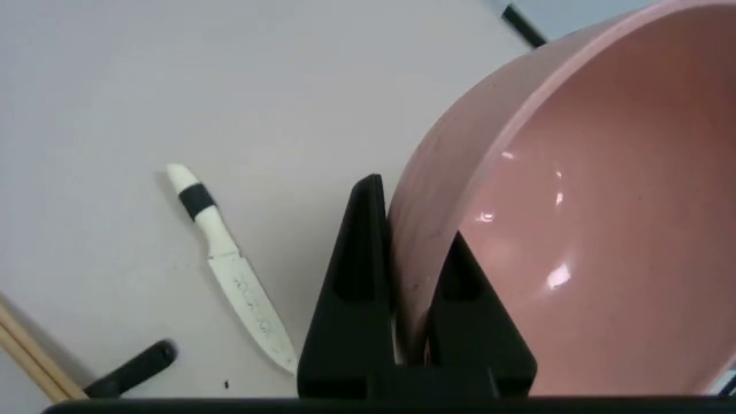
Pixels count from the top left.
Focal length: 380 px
**The white knife at x=228, y=263, length end to end?**
Maybe 8.1 in.

**check: width of the white knife at x=228, y=263 < 0.62 in?**
no

**From the pink bowl at x=573, y=162, how far is the white knife at x=228, y=263?**
Around 10.4 in.

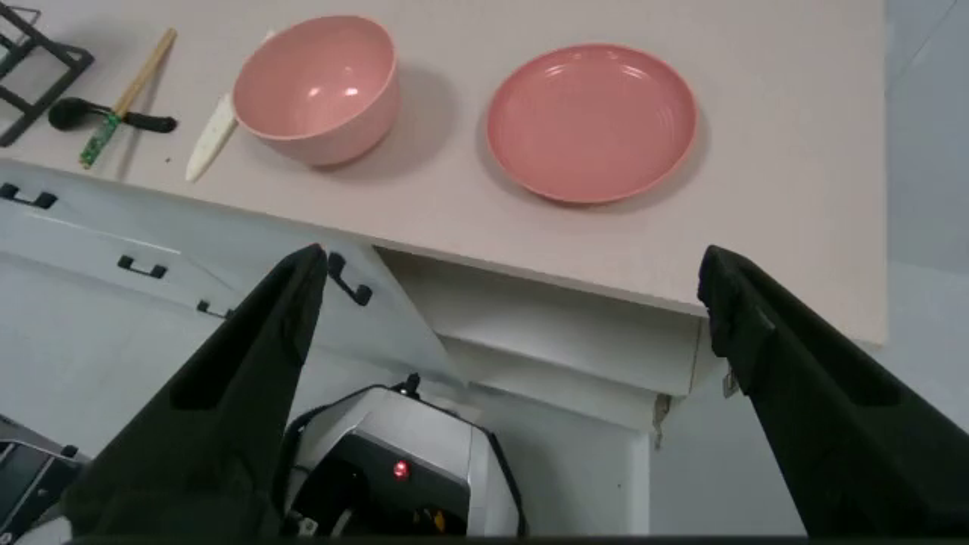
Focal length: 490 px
**check: width of the pink plate at x=594, y=106 < 16 in?**
yes

**From the black door handle at x=361, y=294, how far is the pink plate at x=594, y=106?**
Around 13.1 in.

